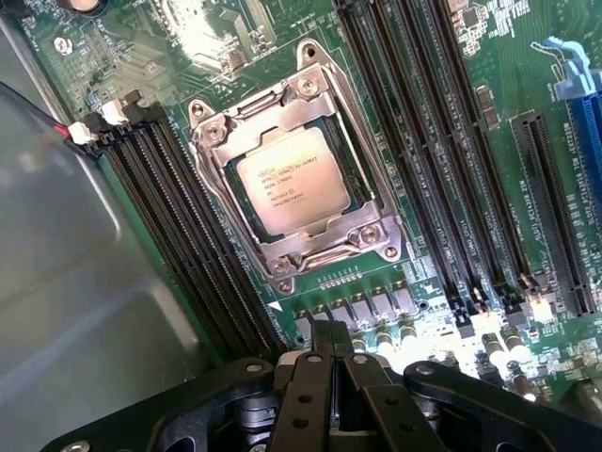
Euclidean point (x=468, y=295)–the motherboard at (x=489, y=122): 76 millimetres
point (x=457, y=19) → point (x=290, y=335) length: 165 millimetres
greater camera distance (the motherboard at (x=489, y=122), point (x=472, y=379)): the motherboard at (x=489, y=122)
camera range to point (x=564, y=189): 153 millimetres
